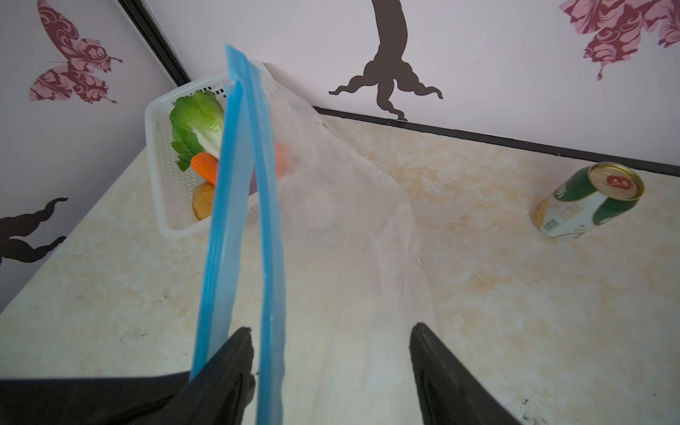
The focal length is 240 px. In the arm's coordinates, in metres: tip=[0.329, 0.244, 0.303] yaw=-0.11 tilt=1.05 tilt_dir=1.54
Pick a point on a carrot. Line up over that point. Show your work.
Carrot: pixel (204, 163)
Going straight down, the gripper lands at: (355, 358)
Error right in the image ≈ -0.250 m
Error up in the image ≈ 0.282 m
Image right, in the arm's axes = (cos(yaw), sin(yaw)) = (cos(-0.11), sin(-0.11)) = (0.994, -0.110)
Image up, in the arm's axes = (-sin(yaw), cos(yaw)) = (0.110, 0.994)
Move = error right × image right + error up × image up = -0.250 × (0.994, -0.110) + 0.282 × (0.110, 0.994) = (-0.217, 0.308) m
Goal = tip + move = (0.329, 0.244) + (-0.217, 0.308) = (0.112, 0.552) m
Length of the move = √((-0.217)² + 0.308²) = 0.377 m
Lined up to begin with (within 0.02 m)? 0.377 ≥ 0.02, so no
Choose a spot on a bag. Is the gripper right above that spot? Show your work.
Bag: pixel (338, 304)
Going straight down, the gripper lands at: (355, 358)
Error right in the image ≈ -0.021 m
Error up in the image ≈ 0.067 m
Image right, in the arm's axes = (cos(yaw), sin(yaw)) = (cos(-0.11), sin(-0.11)) = (0.994, -0.110)
Image up, in the arm's axes = (-sin(yaw), cos(yaw)) = (0.110, 0.994)
Move = error right × image right + error up × image up = -0.021 × (0.994, -0.110) + 0.067 × (0.110, 0.994) = (-0.014, 0.069) m
Goal = tip + move = (0.329, 0.244) + (-0.014, 0.069) = (0.315, 0.313) m
Length of the move = √((-0.014)² + 0.069²) = 0.070 m
Lined up (within 0.02 m)? 0.070 ≥ 0.02, so no
